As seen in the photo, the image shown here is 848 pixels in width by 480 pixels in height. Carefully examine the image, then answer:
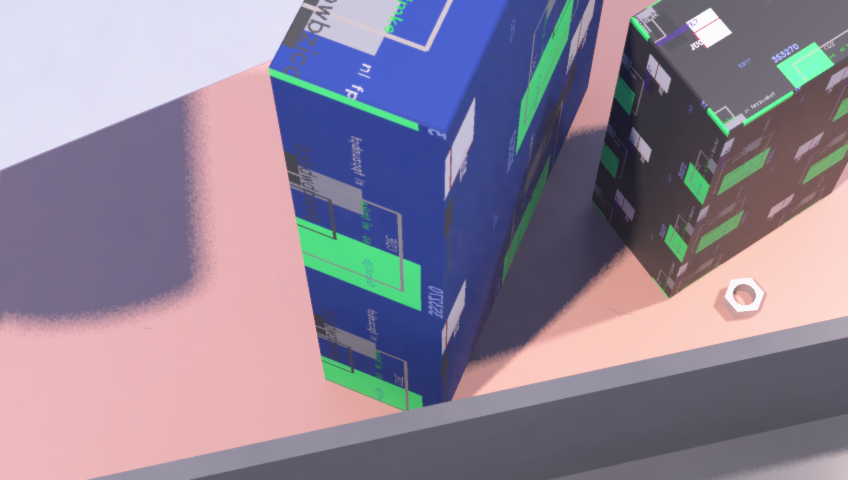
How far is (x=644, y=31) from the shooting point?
24.75 inches

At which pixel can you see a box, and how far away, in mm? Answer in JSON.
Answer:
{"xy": [722, 128], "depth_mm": 613}

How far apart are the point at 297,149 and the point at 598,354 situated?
10.53 inches

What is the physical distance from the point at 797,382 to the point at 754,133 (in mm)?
111

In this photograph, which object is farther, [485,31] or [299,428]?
[299,428]

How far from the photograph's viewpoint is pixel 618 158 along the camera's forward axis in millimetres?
723

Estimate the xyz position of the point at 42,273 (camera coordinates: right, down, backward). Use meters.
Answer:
(-0.180, 0.016, -0.772)

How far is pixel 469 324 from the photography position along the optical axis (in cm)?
70.3

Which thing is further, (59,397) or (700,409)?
(59,397)

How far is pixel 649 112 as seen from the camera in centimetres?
66.5

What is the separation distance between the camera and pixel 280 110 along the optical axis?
0.510 metres

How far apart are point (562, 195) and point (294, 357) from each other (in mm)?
150

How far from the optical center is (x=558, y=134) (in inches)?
29.97

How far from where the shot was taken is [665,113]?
0.652 metres

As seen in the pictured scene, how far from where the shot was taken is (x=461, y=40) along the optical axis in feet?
1.604

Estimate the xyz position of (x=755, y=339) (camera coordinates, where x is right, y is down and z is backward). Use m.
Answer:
(0.127, 0.038, -0.630)

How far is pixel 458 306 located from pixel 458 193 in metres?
0.114
